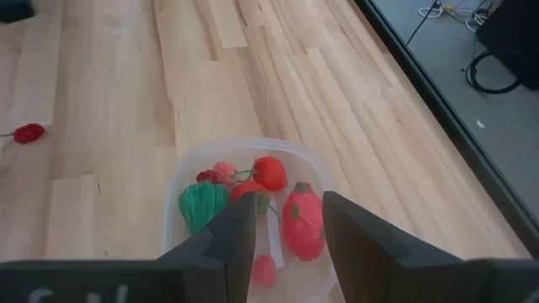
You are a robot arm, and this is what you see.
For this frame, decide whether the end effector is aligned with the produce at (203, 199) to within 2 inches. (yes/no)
No.
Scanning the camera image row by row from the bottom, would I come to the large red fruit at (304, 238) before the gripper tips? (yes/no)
Yes.
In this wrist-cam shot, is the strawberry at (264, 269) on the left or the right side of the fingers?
To bring the tool in line with the strawberry at (264, 269), nudge it left.
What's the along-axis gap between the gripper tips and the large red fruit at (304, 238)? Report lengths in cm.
The along-axis distance from the fingertips to the large red fruit at (304, 238) works out to 11.8 centimetres.
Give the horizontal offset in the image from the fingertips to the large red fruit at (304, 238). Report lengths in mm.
Centering the tool tip on the large red fruit at (304, 238) calls for a sideways translation of 24 millimetres to the right.
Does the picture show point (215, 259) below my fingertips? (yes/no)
Yes.
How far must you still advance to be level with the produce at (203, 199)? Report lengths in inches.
Along the gripper's pointing direction, the produce at (203, 199) lies ahead of the fingertips by 5.4 inches.
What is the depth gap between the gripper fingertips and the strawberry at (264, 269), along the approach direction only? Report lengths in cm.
Depth-wise, along the approach, the strawberry at (264, 269) lies in front of the fingers by 10.8 centimetres.
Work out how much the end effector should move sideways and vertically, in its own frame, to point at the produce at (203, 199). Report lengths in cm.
The sideways and vertical offset from the gripper's axis to the produce at (203, 199) is 7.3 centimetres to the left and 7.9 centimetres down.
